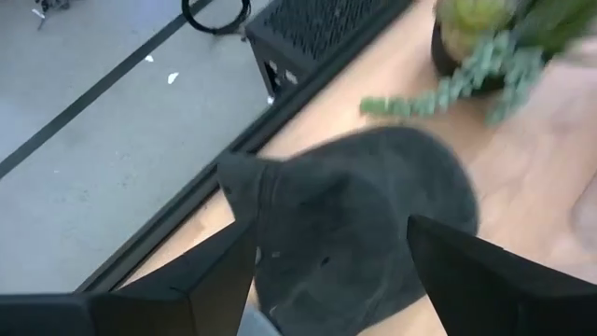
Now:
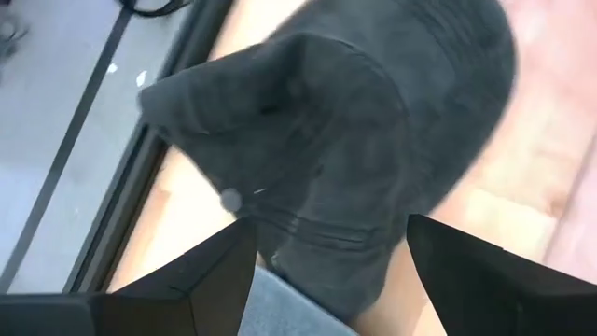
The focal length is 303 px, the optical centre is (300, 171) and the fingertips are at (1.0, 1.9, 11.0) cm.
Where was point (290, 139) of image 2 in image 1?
[310, 227]
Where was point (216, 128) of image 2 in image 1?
[265, 202]
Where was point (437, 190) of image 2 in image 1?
[401, 301]
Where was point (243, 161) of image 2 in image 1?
[271, 229]
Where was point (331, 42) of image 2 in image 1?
[366, 185]
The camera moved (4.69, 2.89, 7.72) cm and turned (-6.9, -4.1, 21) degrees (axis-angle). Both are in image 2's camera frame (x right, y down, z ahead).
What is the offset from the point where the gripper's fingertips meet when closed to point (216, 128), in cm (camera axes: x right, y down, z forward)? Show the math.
In image 1: (265, 202)
Lens distortion: small
Corrected for the turn = (265, 202) rotated by (6.9, 4.1, -21) degrees = (293, 173)
Parallax in x = 293 - 216 = 77 px
Pixels from centre = 293 - 300 = -7 px
Depth = (focal length × move right - pixels from centre × move ahead) / parallax = (303 × 4.69 - (-7) × 7.72) / 77 = (1421.07 - (-54.04)) / 77 = 1475.11 / 77 = 19.2 cm
Right of the camera = (x - centre x) × depth / focal length = (216 - 300) × 19.2 / 303 = -5.3 cm
Down from the camera = (y - centre y) × depth / focal length = (128 - 171) × 19.2 / 303 = -2.7 cm
Offset = (right, down, depth) - fingertips = (-5.3, -2.7, 19.2) - (1.0, 1.9, 11.0) = (-6.3, -4.6, 8.2) cm
Between the fingers? no
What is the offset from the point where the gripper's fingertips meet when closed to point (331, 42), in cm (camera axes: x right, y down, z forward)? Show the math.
In image 1: (366, 185)
Lens distortion: small
Corrected for the turn = (366, 185) rotated by (6.9, 4.1, -21) degrees = (383, 120)
Parallax in y = 120 - 42 = 78 px
Pixels from centre = 120 - 171 = -51 px
Depth = (focal length × move down - pixels from centre × move ahead) / parallax = (303 × 2.89 - (-51) × 7.72) / 78 = (875.67 - (-393.72)) / 78 = 1269.39 / 78 = 16.3 cm
Right of the camera = (x - centre x) × depth / focal length = (331 - 300) × 16.3 / 303 = 1.7 cm
Down from the camera = (y - centre y) × depth / focal length = (42 - 171) × 16.3 / 303 = -6.9 cm
Offset = (right, down, depth) - fingertips = (1.7, -6.9, 16.3) - (1.0, 1.9, 11.0) = (0.7, -8.8, 5.3) cm
Between the fingers? no
